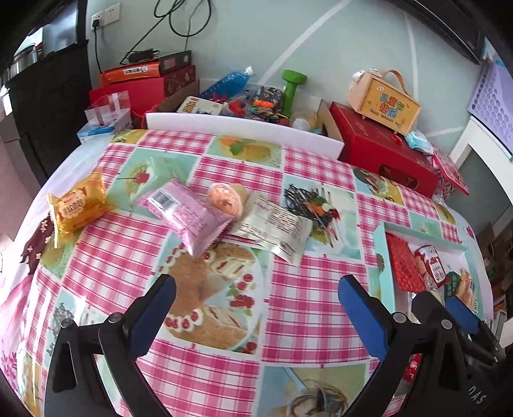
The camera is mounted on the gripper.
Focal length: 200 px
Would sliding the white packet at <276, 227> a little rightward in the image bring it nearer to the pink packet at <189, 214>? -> No.
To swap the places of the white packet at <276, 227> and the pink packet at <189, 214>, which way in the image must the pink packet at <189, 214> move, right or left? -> Right.
